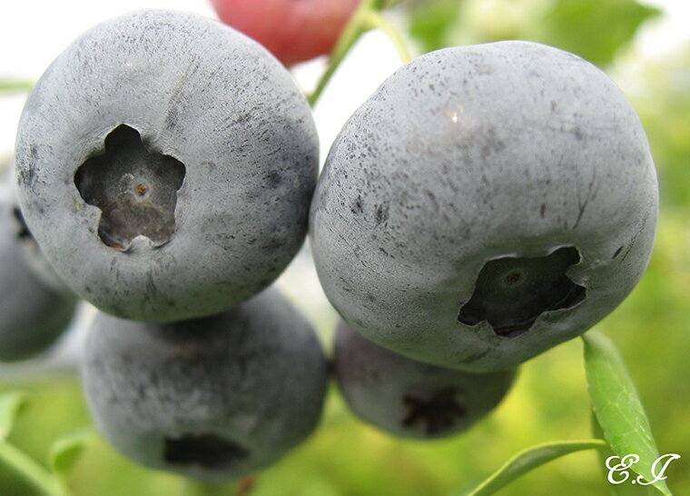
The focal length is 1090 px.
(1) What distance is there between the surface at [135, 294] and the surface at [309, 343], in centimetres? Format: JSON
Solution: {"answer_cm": 2.0}
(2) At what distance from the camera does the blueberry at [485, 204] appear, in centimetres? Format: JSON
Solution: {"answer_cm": 5.7}
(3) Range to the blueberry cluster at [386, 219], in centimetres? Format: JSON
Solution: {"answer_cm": 5.9}
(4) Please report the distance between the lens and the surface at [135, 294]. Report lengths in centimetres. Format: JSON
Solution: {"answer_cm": 6.4}
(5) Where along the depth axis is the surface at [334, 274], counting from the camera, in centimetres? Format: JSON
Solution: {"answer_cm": 6.2}
